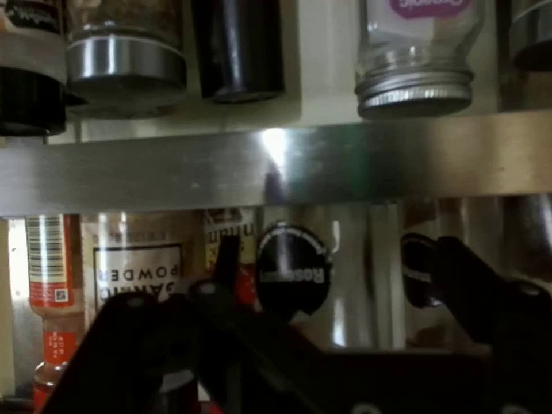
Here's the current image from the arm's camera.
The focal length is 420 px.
What's the 3D distance the rosemary jar @ (311,276) to the surface at (72,364)?
Answer: 3.4 inches
Camera distance of the rosemary jar @ (311,276)?
Answer: 5.9 inches
Distance from camera: which is greater, the surface at (7,333) or the surface at (72,364)?
Answer: The surface at (7,333)
Straight-line distance, the surface at (127,31) to the surface at (7,333)?
Answer: 7.4 inches
Along the viewing direction, how far away is the surface at (88,245)?
Answer: 6.1 inches
In terms of distance from the camera, does the surface at (498,154) exceed the surface at (265,121)? Return a boolean.
Answer: False
Depth estimate for the surface at (127,31), please.
Answer: 5.7 inches
The surface at (301,172) — depth?
Answer: 5.3 inches
